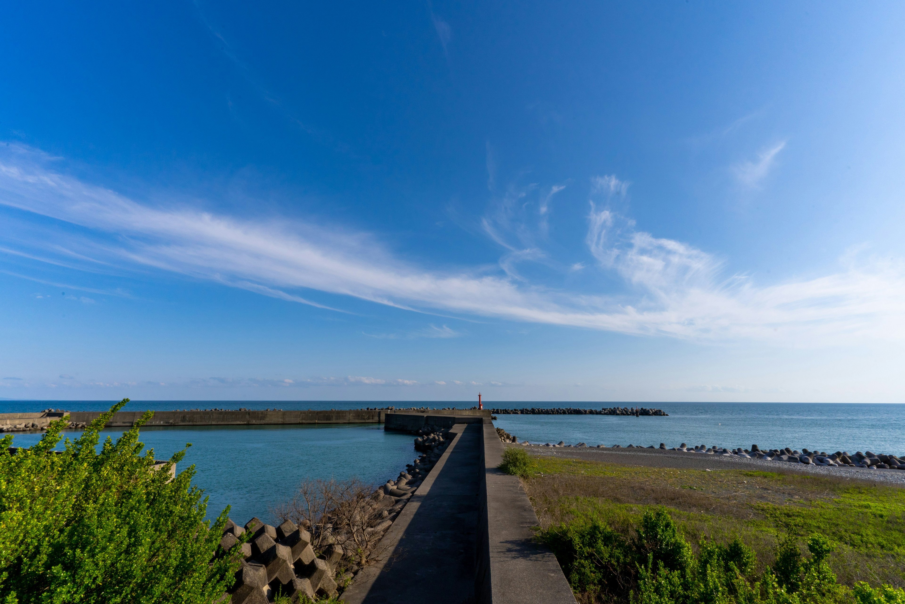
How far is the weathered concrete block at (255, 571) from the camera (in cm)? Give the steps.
Opposite edges: (234, 574), (267, 584)
Physical size ≈ 35.1 cm
Size in the image = √((267 - 234)² + (584 - 574)²) = 34 px
Focal length ≈ 400 px
Depth = focal length · physical size / size in the image = 400 · 35.1 / 34 = 412.9 cm
